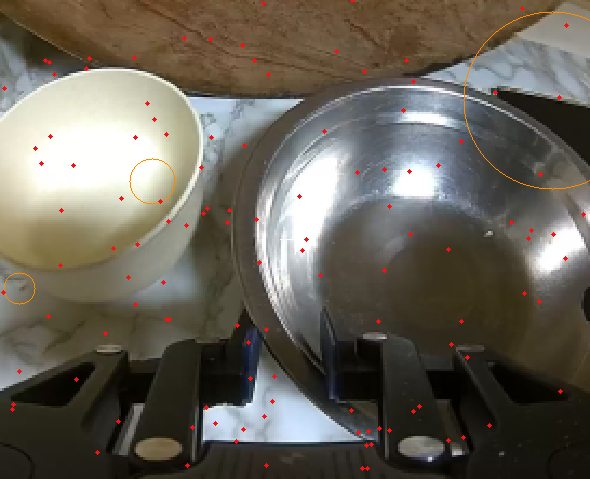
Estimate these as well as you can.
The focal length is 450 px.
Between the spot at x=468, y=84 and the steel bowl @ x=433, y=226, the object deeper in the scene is the spot at x=468, y=84.
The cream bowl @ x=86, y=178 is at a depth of 23.1 cm.
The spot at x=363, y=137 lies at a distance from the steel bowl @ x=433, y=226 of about 5.6 cm.
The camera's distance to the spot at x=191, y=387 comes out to 8.0 cm.
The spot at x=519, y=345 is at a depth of 18.1 cm.
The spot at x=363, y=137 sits 20.6 cm from the camera.
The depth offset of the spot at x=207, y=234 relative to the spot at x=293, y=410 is 3.7 cm.
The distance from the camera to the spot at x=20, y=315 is 19.3 cm.
